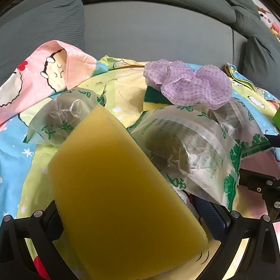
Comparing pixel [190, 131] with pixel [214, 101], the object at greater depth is pixel [214, 101].
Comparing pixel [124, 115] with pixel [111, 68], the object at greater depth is pixel [111, 68].
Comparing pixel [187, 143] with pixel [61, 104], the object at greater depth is pixel [61, 104].
